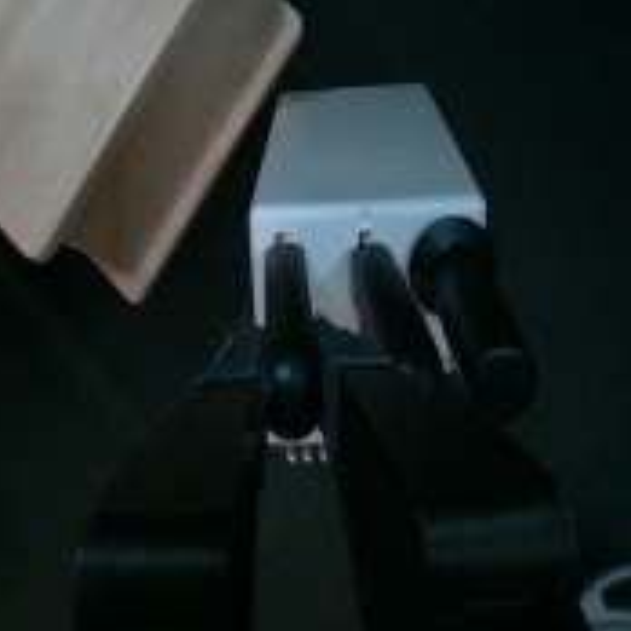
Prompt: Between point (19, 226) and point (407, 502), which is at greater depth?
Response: Point (19, 226), I'd say.

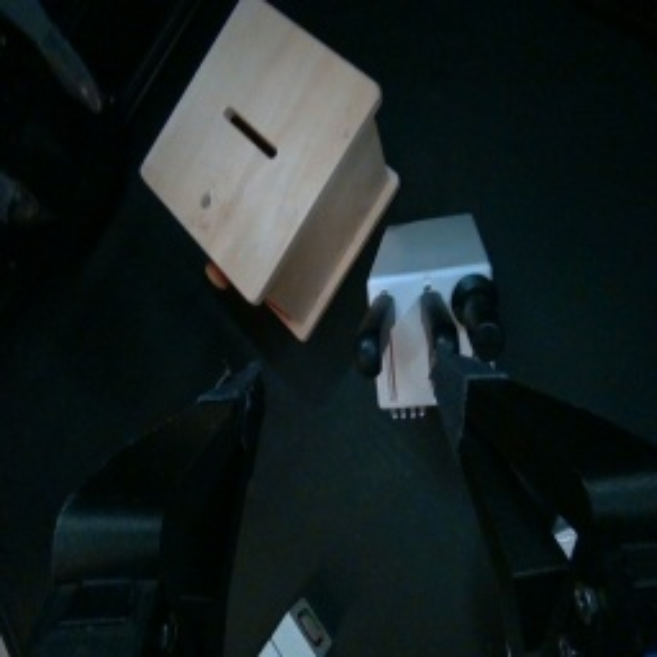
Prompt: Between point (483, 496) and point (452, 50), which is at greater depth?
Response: Point (452, 50), I'd say.

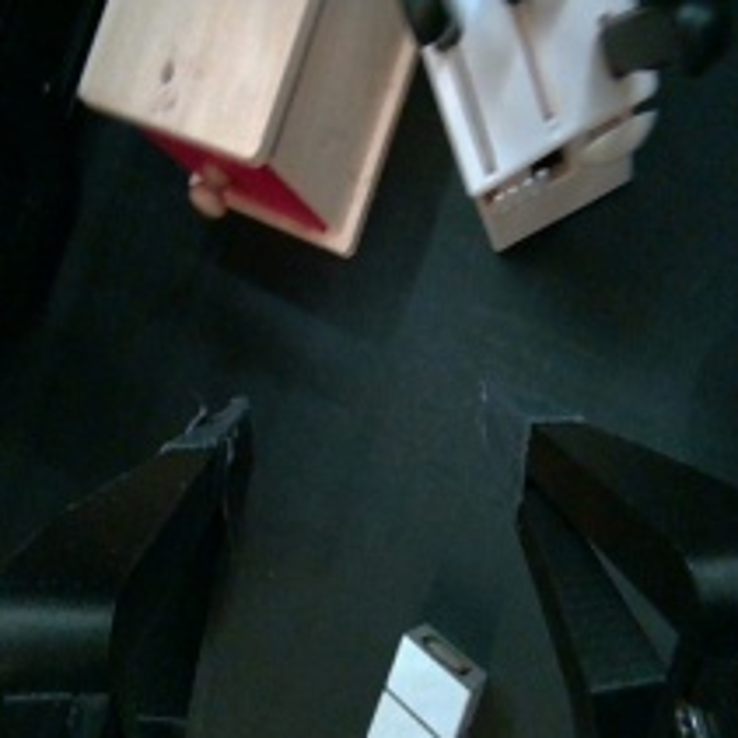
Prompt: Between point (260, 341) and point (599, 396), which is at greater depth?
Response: Point (260, 341), I'd say.

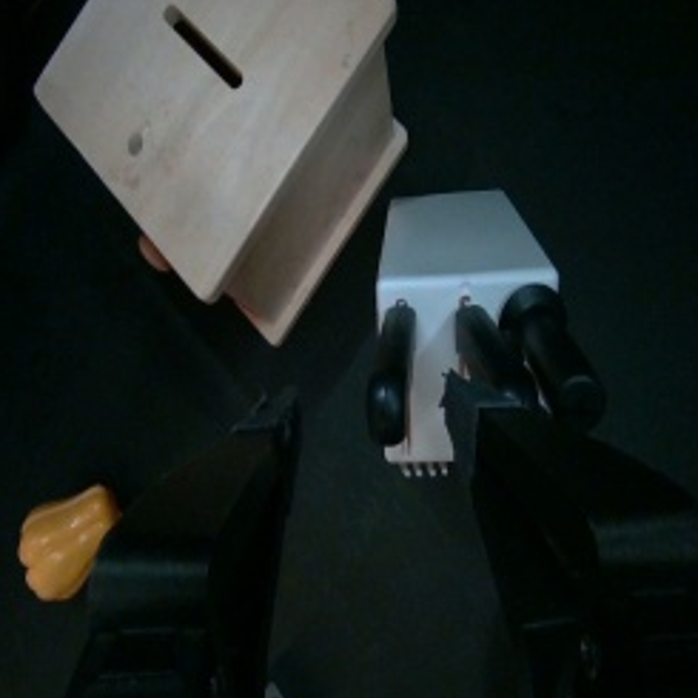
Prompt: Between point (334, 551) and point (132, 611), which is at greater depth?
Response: Point (334, 551), I'd say.

